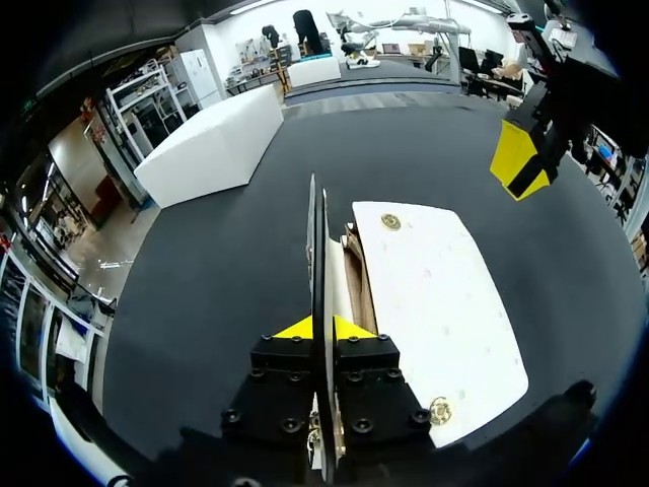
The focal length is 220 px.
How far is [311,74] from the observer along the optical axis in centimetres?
110.3

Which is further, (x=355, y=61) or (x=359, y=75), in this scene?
(x=355, y=61)

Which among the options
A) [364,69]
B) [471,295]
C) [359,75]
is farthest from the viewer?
[364,69]

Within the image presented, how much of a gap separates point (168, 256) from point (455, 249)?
0.46 metres

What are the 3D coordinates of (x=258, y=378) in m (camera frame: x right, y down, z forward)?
(-0.025, 0.052, 0.067)

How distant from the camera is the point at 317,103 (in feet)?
2.40

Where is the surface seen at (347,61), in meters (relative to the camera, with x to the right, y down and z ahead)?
(0.210, -1.629, 1.421)

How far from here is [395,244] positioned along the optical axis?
167 millimetres

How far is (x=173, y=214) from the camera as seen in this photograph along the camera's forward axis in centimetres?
43.8

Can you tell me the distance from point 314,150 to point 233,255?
29.9cm

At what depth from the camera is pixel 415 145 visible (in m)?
0.41

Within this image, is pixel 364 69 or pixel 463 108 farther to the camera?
pixel 364 69

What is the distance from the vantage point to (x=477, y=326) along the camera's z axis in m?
0.12

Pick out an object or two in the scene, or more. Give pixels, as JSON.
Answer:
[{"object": "thin dark sheet", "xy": [316, 255]}]

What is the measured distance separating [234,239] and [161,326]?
19.5 cm

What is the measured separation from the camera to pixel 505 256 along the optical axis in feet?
0.70

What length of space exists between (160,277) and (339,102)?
796 millimetres

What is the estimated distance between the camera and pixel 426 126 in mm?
464
